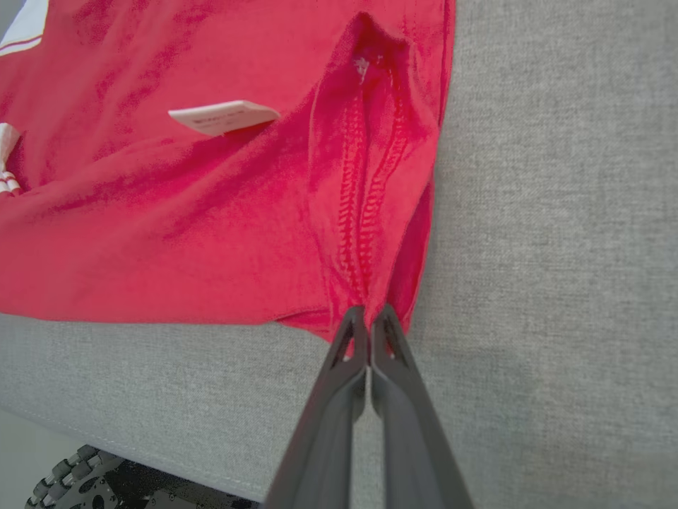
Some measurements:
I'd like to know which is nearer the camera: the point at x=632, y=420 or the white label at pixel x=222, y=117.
The point at x=632, y=420.
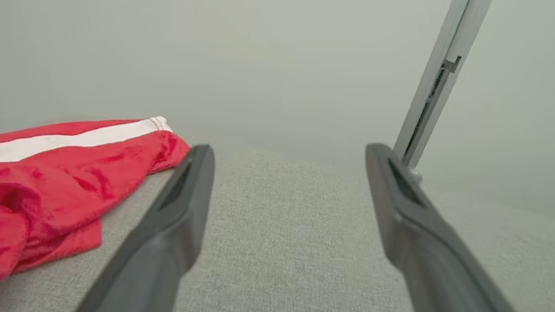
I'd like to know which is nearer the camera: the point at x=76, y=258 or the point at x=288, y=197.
The point at x=76, y=258.
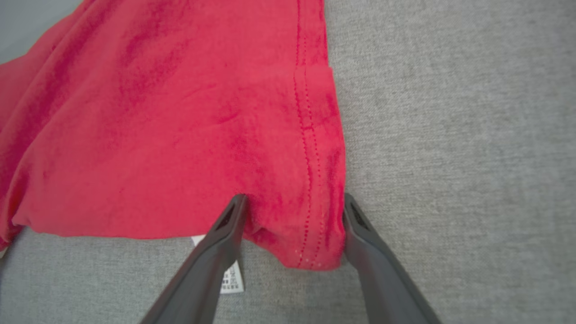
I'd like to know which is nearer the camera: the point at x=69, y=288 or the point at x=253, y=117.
The point at x=253, y=117.
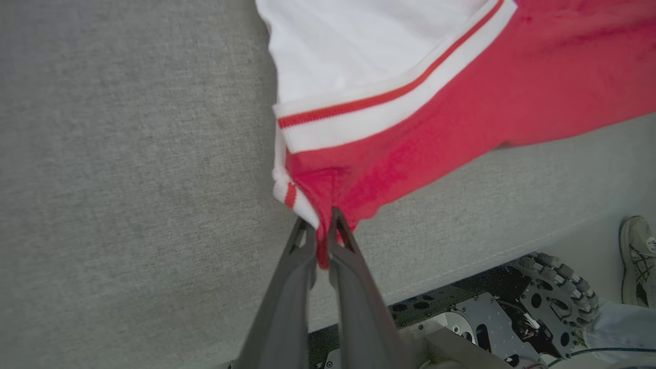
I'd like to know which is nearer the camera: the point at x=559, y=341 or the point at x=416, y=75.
The point at x=416, y=75.
